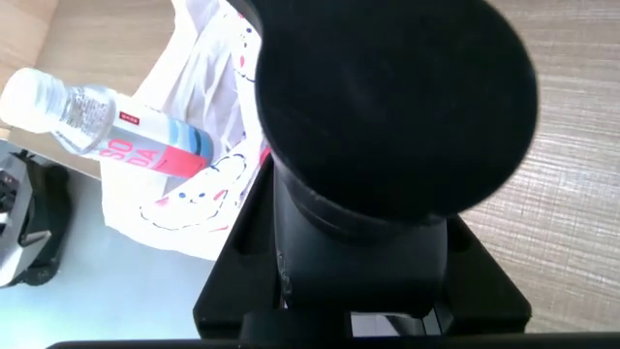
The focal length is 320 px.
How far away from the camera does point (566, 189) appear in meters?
0.192

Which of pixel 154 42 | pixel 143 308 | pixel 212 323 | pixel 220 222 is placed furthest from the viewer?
pixel 143 308

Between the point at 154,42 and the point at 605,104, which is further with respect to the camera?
the point at 154,42

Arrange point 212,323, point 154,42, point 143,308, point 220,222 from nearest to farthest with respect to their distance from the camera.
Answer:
point 212,323 < point 220,222 < point 154,42 < point 143,308

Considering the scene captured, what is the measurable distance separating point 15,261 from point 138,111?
1680 millimetres

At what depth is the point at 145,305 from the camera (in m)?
1.266

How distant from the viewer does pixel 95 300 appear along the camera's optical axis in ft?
4.533

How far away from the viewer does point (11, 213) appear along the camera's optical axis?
1421 millimetres

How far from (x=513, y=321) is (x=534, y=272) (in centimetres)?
15.6

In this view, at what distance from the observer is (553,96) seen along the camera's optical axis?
0.678ft

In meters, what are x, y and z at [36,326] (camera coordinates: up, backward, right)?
(-0.743, -1.492, -1.307)

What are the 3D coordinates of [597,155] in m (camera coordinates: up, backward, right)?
(0.010, -0.189, 0.177)

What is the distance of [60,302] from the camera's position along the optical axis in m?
1.468

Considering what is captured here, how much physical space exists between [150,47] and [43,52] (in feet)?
1.096

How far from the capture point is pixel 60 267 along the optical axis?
1.537 metres

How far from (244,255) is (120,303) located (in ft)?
5.118

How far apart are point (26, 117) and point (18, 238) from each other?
1.639m

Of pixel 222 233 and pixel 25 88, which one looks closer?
pixel 25 88

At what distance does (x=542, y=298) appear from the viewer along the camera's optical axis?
18.6 centimetres

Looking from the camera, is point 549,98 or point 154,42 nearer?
point 549,98

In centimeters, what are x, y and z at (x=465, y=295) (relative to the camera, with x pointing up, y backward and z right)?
(-2.9, -7.4, 3.7)

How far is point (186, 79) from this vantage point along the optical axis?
15.63 inches
